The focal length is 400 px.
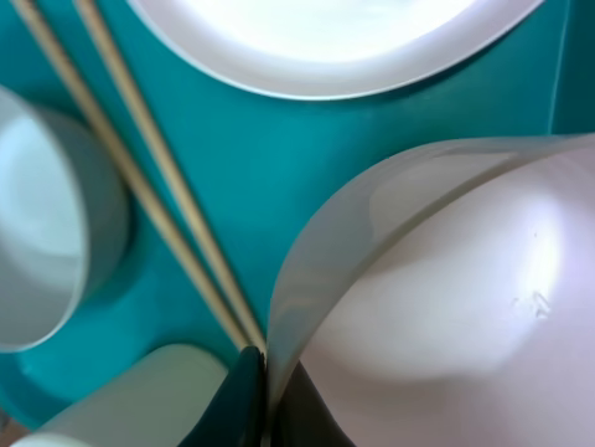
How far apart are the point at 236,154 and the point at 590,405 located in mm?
147

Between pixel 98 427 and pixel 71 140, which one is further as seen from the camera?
pixel 71 140

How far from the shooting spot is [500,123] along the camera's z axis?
0.500 ft

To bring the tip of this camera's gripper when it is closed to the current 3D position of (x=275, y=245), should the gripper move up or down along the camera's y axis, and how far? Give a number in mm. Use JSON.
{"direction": "up", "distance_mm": 25}

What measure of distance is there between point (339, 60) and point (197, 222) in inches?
3.65

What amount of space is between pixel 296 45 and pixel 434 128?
63 millimetres

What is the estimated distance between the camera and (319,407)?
0.066 meters

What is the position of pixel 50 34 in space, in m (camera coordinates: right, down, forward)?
(-0.118, -0.090, 0.181)

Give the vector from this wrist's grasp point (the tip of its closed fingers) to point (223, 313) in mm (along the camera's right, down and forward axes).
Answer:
(-28, 9, 97)

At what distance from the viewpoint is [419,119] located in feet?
0.519

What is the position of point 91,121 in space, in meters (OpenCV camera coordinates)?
(-0.098, -0.049, 0.184)

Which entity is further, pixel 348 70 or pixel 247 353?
pixel 348 70

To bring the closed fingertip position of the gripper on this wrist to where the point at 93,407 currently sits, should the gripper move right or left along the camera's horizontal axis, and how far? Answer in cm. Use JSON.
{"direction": "left", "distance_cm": 6.7}

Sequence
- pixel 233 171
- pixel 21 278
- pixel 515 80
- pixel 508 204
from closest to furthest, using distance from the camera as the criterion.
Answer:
1. pixel 508 204
2. pixel 515 80
3. pixel 233 171
4. pixel 21 278

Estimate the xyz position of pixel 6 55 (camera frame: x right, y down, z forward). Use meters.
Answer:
(-0.149, -0.086, 0.193)

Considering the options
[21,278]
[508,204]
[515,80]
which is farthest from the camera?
[21,278]

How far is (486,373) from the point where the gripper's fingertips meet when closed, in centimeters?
7.7

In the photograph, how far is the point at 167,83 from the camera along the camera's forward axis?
0.177 m

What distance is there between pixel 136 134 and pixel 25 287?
0.107 metres

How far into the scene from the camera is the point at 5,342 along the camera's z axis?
6.81 inches

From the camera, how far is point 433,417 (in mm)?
130

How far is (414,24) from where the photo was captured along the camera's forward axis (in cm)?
14.8

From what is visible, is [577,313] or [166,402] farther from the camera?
[166,402]

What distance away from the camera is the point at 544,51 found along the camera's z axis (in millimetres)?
145

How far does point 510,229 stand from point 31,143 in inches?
8.61

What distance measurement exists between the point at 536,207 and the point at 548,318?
0.035 m

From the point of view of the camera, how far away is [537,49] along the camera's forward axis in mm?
145
